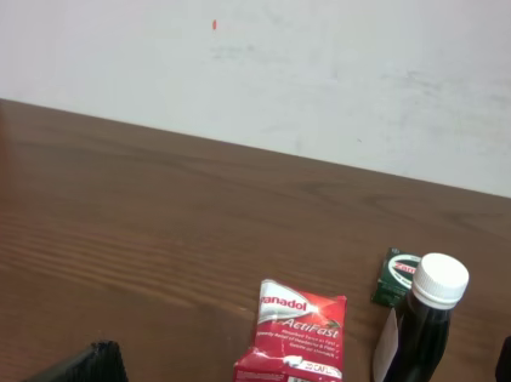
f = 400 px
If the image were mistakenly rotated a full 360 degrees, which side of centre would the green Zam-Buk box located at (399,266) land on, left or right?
Right
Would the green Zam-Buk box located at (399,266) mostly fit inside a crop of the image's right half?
Yes
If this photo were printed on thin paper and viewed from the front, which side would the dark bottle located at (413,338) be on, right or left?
Right
